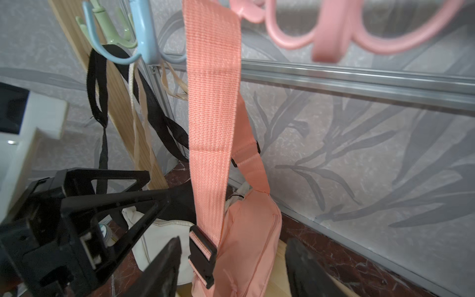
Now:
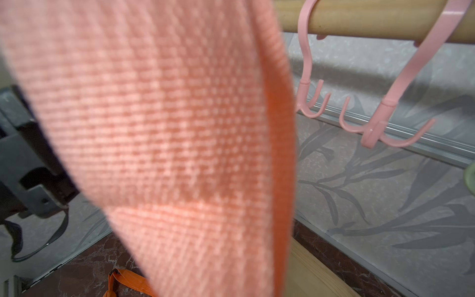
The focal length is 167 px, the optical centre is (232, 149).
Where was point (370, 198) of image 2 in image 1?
[357, 174]
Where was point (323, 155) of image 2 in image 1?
[296, 131]
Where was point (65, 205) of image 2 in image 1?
moved
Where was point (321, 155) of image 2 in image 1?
[294, 131]
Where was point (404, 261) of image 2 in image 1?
[405, 242]
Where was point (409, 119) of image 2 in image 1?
[394, 61]
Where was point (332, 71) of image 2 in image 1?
[289, 15]
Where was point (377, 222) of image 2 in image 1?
[369, 200]
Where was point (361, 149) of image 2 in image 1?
[340, 115]
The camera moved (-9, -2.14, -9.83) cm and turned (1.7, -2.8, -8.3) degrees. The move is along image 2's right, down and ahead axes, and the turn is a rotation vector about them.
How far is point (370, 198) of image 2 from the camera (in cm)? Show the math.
Match in image 1: (357, 174)
Lens distortion: small
Without the rotation = (357, 174) rotated by (-1.7, 2.8, 8.3) degrees = (366, 199)
Shift in x = 366 - 370 = -4 px, too small to triangulate
Estimated depth ≈ 44.5 cm
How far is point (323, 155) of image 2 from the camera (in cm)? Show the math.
Match in image 1: (296, 131)
Lens distortion: small
Without the rotation = (296, 131) rotated by (-1.7, 2.8, 8.3) degrees = (307, 146)
Shift in x = 307 - 323 = -16 px
Pixels from centre = 307 - 232 = 75 px
Depth = (focal length × move right - pixels from centre × move ahead) / shift = (167 × (-9) - 75 × (-9.83)) / (-16) = (-1503 - (-737.25)) / (-16) = -765.75 / (-16) = 47.9 cm
